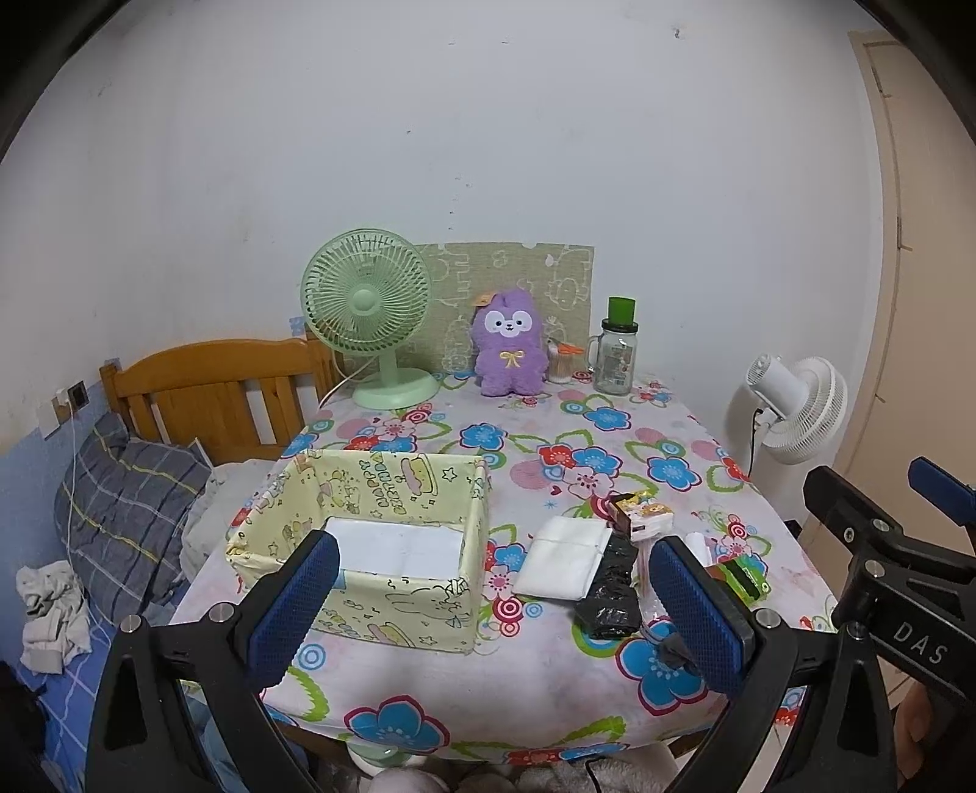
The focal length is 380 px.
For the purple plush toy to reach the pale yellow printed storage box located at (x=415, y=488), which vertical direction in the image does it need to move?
down
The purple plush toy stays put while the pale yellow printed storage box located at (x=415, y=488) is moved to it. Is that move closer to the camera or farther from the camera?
farther
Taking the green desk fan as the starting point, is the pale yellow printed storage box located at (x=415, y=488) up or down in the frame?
down
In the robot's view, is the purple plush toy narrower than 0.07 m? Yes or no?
No.
